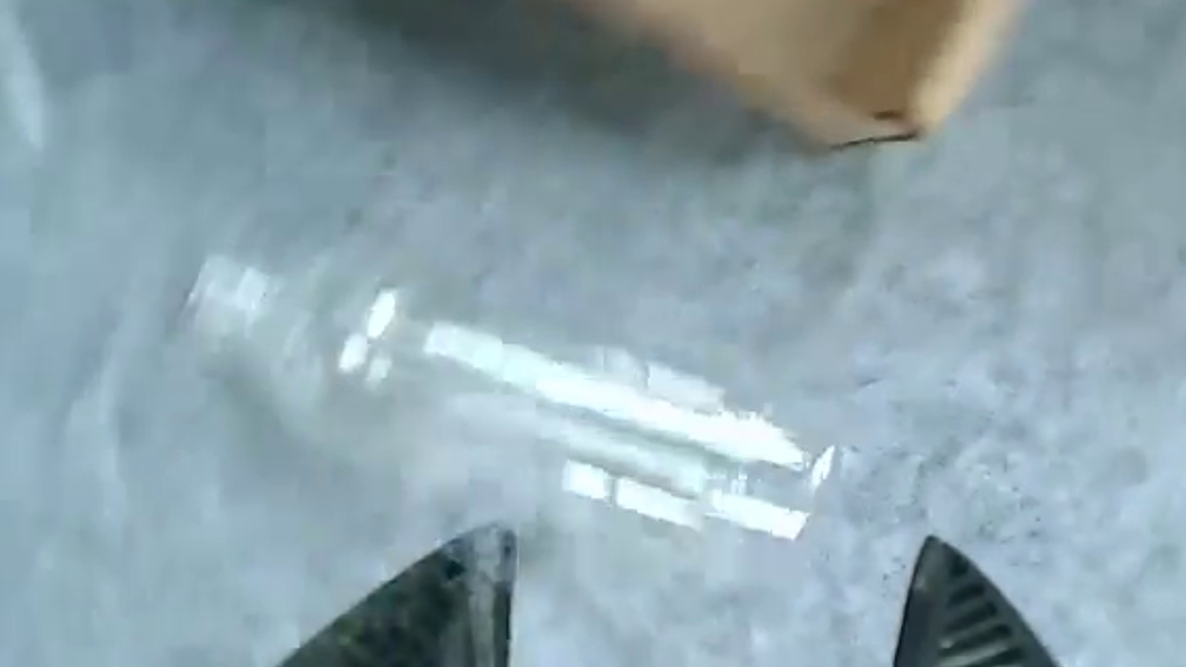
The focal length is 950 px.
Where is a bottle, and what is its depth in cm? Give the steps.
Pixel: (623, 431)
Edges: (188, 313), (813, 499)
Size in the image = √((813 - 188)² + (499 - 313)²) = 652 px
Physical size ≈ 13.3 cm
Depth = focal length · physical size / size in the image = 950 · 13.3 / 652 = 19.4 cm
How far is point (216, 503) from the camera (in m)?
0.194
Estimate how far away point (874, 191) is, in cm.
19.4
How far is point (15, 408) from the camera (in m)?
0.188
